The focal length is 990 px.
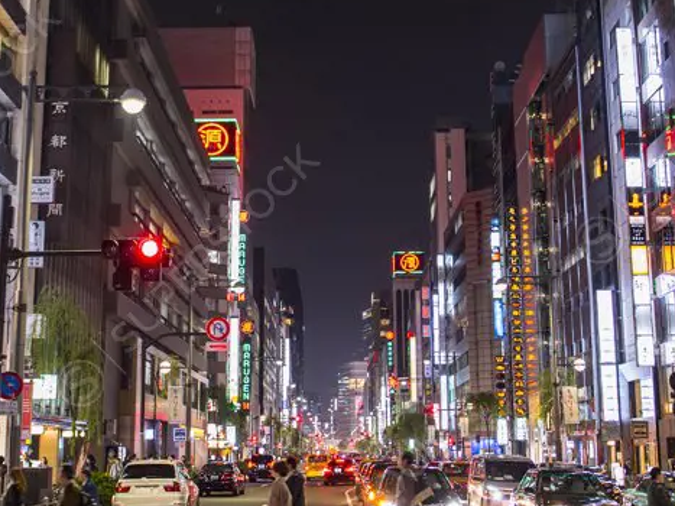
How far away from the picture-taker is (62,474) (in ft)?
52.6

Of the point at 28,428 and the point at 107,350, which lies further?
the point at 107,350

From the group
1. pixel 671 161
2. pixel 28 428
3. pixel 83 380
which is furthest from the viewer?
pixel 671 161

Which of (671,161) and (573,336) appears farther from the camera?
(573,336)

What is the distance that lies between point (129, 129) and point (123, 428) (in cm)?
1946

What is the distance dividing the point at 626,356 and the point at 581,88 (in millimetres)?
19631

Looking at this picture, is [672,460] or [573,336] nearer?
[672,460]

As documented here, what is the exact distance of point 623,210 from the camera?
58152mm

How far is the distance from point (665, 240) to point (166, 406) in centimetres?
4134

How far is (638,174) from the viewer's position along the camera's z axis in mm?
55967

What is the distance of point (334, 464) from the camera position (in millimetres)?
65831

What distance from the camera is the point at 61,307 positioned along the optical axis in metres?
37.8

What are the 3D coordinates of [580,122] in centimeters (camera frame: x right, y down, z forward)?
(1689, -911, 6959)

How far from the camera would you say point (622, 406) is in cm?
6140

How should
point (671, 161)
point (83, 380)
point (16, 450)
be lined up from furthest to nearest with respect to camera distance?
point (671, 161), point (83, 380), point (16, 450)

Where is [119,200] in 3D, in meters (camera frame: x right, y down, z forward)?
(-13.59, -3.28, 61.61)

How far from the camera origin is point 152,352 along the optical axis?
2896 inches

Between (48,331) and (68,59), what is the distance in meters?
18.9

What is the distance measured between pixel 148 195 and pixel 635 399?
35.4 metres

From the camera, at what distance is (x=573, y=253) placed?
73.6 m

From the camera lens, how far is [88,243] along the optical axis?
54.1 m

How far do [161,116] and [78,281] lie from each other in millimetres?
26870

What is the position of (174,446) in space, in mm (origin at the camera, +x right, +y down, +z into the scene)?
(-11564, 13645, 70106)
